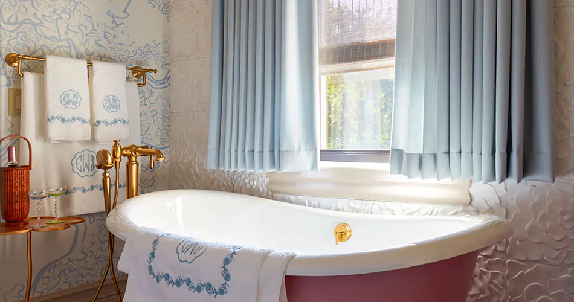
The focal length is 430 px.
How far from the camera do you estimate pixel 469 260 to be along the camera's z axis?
1297 millimetres

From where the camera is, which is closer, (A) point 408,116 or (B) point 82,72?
(A) point 408,116

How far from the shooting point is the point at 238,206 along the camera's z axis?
207 centimetres

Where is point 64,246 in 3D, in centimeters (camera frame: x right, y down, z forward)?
(-117, 50, 223)

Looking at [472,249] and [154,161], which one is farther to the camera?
[154,161]

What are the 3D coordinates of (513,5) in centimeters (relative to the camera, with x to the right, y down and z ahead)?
(77, -50, 145)

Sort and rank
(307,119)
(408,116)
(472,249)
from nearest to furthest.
(472,249), (408,116), (307,119)

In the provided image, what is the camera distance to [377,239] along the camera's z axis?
65.1 inches

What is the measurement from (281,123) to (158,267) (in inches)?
39.7

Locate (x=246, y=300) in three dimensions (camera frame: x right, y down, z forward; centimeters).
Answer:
(-10, 36, 104)

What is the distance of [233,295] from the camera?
3.49ft

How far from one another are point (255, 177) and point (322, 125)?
0.47m

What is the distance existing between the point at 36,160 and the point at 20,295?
659mm

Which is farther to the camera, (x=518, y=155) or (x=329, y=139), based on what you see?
(x=329, y=139)

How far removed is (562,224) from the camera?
1469 mm

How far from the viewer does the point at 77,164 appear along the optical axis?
2.19m

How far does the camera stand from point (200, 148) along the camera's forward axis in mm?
2582

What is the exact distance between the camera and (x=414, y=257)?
103 cm

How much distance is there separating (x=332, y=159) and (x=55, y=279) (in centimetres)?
154

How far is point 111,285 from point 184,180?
726 millimetres

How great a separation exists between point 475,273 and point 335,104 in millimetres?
998

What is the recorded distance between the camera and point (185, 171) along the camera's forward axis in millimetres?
2662

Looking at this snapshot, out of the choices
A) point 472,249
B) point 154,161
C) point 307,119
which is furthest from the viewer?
point 154,161
